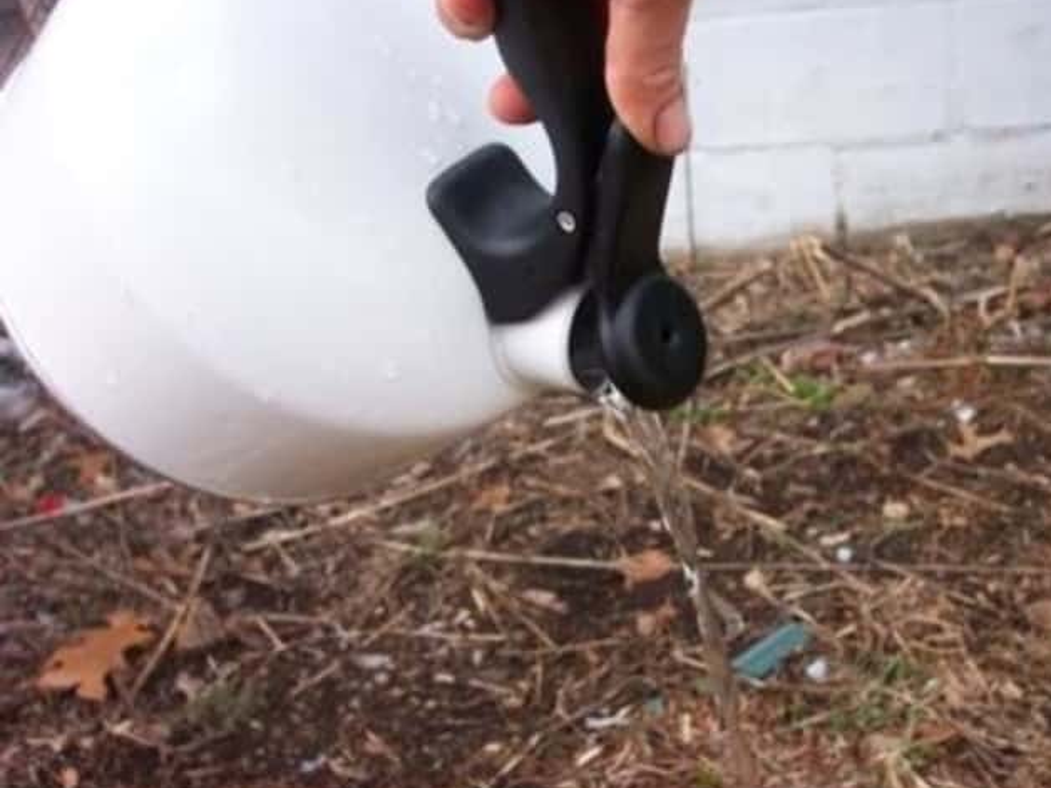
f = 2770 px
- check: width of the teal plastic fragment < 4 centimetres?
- yes
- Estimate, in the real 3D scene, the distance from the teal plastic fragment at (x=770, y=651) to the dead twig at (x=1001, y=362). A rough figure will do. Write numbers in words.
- fifty centimetres
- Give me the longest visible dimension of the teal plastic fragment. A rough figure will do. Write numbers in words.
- six centimetres
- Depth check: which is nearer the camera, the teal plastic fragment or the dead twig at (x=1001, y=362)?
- the teal plastic fragment
